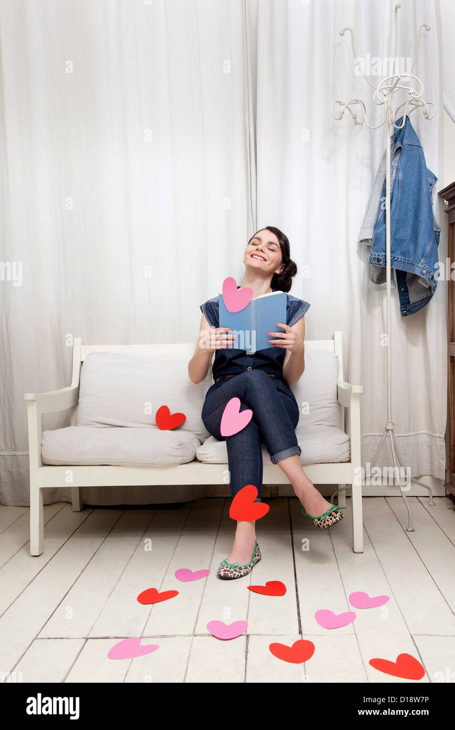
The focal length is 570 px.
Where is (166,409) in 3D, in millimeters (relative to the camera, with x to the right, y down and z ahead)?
(-245, 179, 2293)

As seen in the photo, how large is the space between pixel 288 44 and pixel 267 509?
77.5 inches

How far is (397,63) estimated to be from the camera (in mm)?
2482

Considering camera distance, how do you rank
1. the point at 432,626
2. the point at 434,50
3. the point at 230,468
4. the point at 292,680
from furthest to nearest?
the point at 434,50 → the point at 230,468 → the point at 432,626 → the point at 292,680

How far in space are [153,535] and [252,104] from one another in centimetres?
190

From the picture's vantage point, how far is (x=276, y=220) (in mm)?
2553

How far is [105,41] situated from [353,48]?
108cm

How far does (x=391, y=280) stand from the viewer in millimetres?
2568

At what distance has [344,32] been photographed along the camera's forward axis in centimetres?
243

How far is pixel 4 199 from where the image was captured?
2.63 metres

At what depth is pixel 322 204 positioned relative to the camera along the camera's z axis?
8.39ft

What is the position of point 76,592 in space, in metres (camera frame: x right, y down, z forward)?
(-0.45, 0.68, 1.72)

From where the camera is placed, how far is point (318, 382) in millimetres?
2365

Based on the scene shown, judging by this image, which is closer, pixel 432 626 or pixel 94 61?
pixel 432 626

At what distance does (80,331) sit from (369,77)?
5.61 ft

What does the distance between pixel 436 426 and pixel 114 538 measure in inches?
58.7

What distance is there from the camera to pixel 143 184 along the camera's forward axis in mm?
2582

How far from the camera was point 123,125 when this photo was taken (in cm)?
257

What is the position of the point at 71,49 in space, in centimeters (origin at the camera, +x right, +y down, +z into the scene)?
(-69, -140, 255)

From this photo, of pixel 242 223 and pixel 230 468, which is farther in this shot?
pixel 242 223

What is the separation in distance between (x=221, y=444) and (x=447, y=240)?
140 centimetres

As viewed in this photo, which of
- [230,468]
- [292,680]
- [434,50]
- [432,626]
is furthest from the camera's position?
[434,50]
